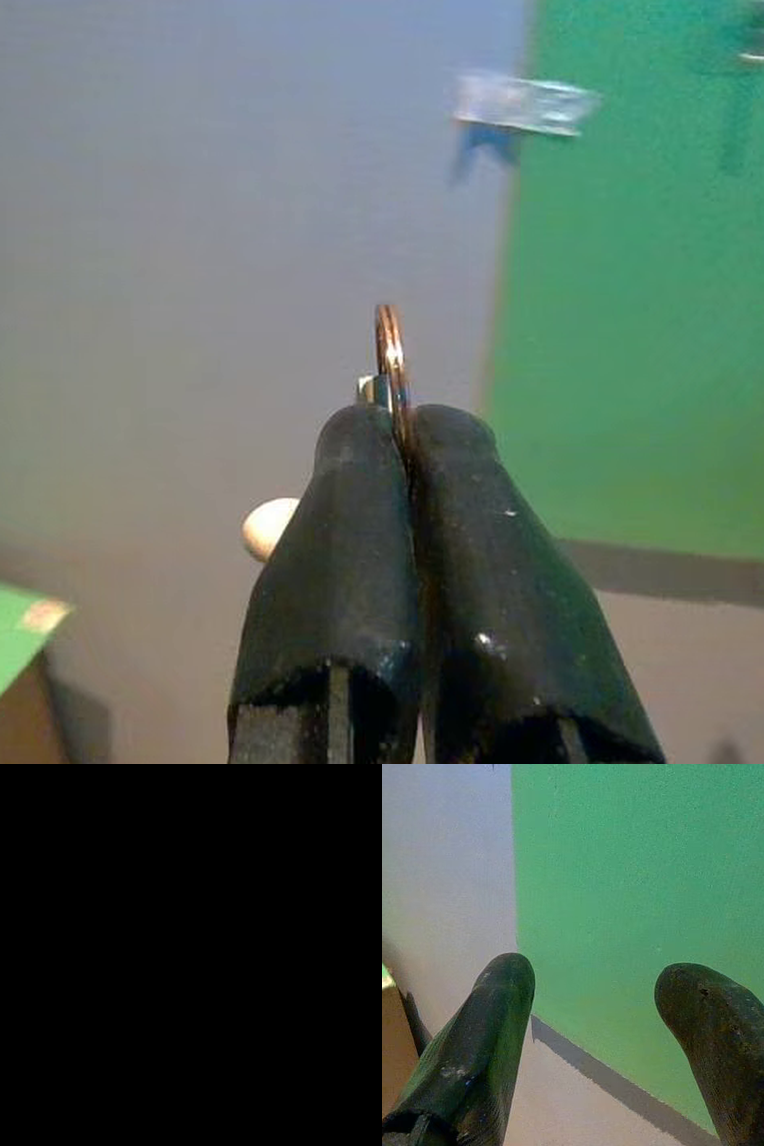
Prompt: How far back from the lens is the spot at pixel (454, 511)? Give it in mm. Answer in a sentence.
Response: The camera is 69 millimetres from the spot at pixel (454, 511).

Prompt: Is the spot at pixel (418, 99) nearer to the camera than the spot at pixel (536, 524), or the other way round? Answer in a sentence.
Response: It looks like the spot at pixel (536, 524) is nearer.

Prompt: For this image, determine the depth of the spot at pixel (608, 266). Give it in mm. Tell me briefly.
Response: 358 millimetres or so.

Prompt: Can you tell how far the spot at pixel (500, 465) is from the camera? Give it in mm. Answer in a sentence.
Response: It's about 80 millimetres away.

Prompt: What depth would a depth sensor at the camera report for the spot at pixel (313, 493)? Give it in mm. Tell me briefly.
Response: 72 millimetres, roughly.

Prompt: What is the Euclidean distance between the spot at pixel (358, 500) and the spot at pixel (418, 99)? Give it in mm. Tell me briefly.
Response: Estimated: 308 millimetres.

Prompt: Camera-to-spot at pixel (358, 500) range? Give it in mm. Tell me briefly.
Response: 68 millimetres from the camera.

